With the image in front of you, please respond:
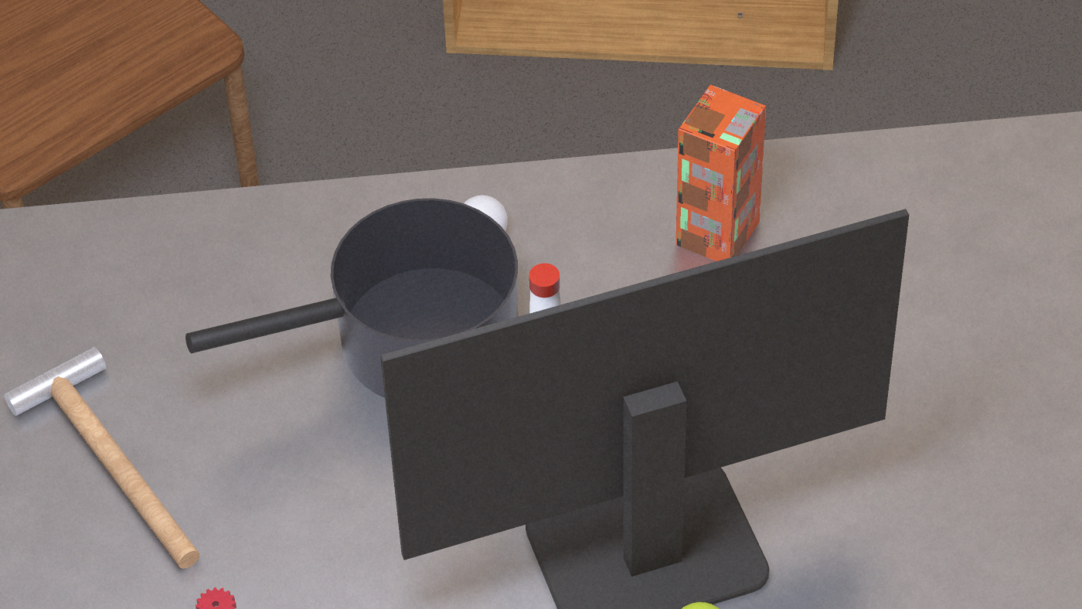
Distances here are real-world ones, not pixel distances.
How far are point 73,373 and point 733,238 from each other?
28.99 inches

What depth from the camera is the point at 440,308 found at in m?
3.130

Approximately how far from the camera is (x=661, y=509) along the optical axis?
2.819 m

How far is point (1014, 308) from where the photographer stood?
311.7cm

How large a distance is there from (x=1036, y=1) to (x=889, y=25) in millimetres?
254

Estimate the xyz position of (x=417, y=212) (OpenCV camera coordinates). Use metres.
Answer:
(-0.134, -0.101, 3.097)

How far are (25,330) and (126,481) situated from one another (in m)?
0.264

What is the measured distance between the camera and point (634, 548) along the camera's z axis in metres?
2.854

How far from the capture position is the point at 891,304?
2735 mm

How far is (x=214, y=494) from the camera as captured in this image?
298.2cm

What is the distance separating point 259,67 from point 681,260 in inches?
65.62

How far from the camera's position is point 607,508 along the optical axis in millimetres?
2947

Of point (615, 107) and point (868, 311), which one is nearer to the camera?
point (868, 311)

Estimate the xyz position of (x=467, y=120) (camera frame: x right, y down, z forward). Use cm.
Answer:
(-11.8, -29.8, 459.4)

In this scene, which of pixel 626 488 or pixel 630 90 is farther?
pixel 630 90

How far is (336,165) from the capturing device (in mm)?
4537

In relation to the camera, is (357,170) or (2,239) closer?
(2,239)
